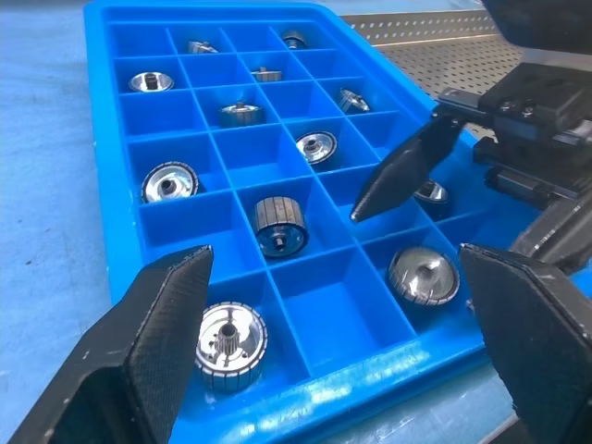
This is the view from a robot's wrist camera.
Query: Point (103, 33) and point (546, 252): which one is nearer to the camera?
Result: point (546, 252)
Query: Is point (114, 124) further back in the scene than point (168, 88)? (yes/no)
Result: No.
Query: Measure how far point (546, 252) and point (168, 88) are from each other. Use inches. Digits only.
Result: 11.1
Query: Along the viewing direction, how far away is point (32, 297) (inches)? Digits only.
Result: 7.6
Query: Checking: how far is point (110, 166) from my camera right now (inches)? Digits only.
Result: 7.8
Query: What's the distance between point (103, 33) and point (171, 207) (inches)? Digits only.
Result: 7.2
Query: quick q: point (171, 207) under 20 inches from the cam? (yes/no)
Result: Yes.
